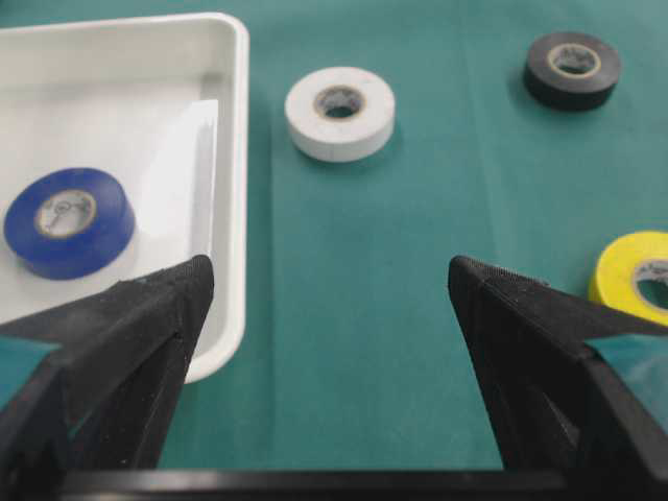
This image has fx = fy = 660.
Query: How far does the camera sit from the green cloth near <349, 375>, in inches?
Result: 14.3 inches
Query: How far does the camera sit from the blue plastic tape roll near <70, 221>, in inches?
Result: 16.4 inches
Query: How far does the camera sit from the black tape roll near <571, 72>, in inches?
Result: 18.9 inches
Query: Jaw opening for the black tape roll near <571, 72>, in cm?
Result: 6.3 centimeters
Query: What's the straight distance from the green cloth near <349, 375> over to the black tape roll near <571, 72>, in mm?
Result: 283 millimeters
